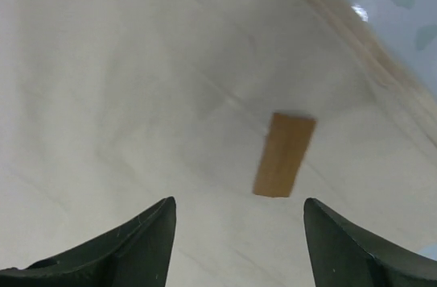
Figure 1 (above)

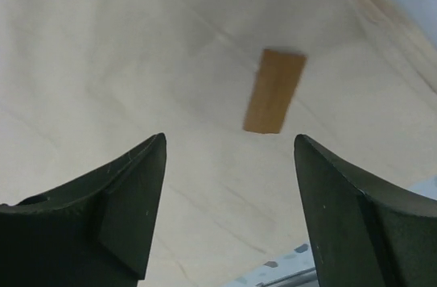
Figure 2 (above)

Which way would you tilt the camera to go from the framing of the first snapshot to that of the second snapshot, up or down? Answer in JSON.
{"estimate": "down"}
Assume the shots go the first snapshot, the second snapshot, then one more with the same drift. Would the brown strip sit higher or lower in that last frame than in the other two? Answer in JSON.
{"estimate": "higher"}
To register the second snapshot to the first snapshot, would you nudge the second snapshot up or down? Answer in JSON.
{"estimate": "down"}
